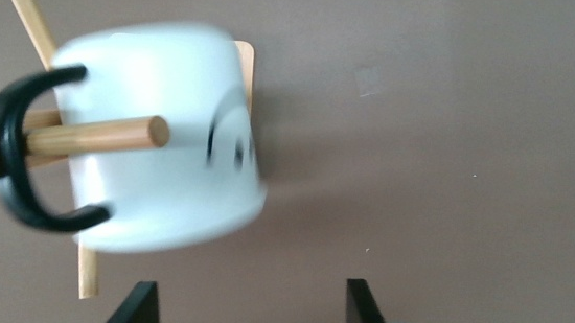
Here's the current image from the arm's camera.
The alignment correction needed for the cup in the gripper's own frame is 0.028m to the left and 0.041m up.
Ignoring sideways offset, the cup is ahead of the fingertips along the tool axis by 0.012m.
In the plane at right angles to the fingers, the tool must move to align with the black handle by 0.084m to the left and 0.069m up.
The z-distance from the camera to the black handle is 0.137m.
